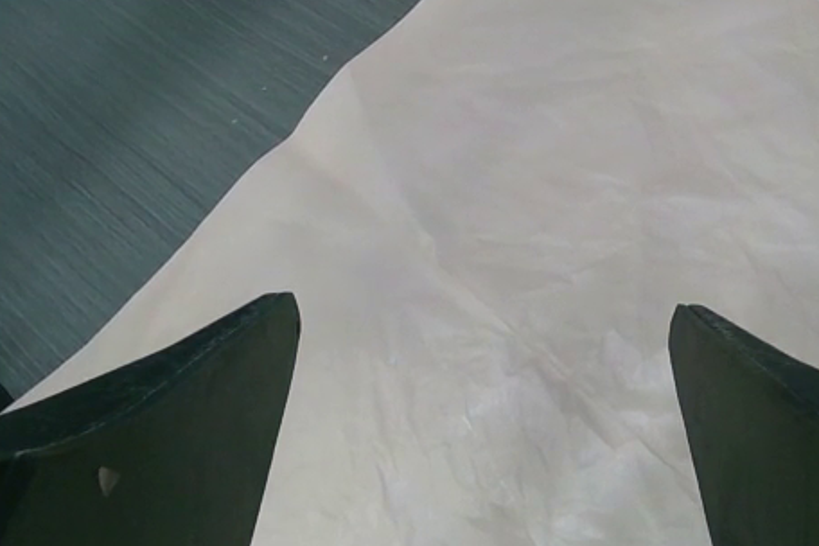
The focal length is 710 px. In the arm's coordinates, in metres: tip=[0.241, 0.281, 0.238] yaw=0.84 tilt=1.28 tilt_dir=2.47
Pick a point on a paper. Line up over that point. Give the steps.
Paper: at (616, 126)
Going straight down, the gripper lands at: (583, 441)
Offset right in the image ≈ 0.028 m
Offset up in the image ≈ 0.173 m
Image right, in the arm's axes = (cos(yaw), sin(yaw)) = (cos(0.84), sin(0.84)) = (0.667, 0.745)
Image up, in the arm's axes = (-sin(yaw), cos(yaw)) = (-0.745, 0.667)
Move = offset right × image right + offset up × image up = 0.028 × (0.667, 0.745) + 0.173 × (-0.745, 0.667) = (-0.110, 0.136) m
Target = tip + move = (0.241, 0.281) + (-0.110, 0.136) = (0.131, 0.417) m
Distance to move = √((-0.110)² + 0.136²) = 0.175 m
Lined up already (within 0.02 m)? 0.175 ≥ 0.02, so no
